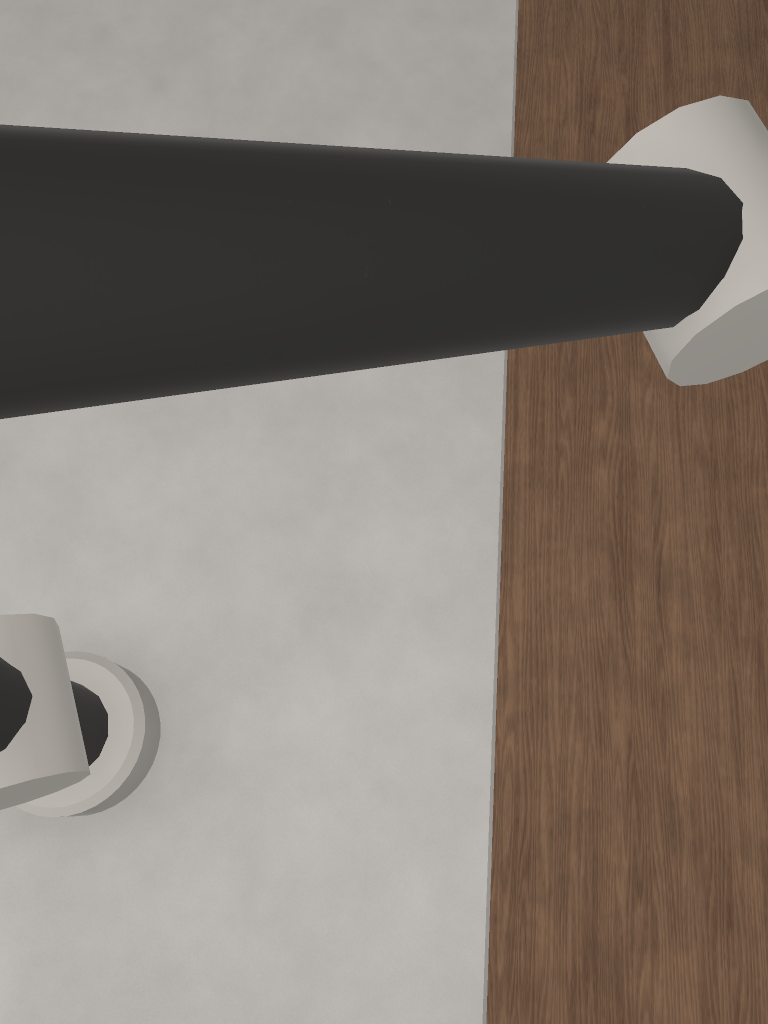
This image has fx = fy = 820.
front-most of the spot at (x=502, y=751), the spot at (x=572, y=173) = the spot at (x=572, y=173)
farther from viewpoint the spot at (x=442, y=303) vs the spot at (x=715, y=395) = the spot at (x=715, y=395)
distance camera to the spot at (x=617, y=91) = 64 in
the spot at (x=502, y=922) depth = 44 in
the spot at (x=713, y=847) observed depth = 46 in
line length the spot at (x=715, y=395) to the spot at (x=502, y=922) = 36 in
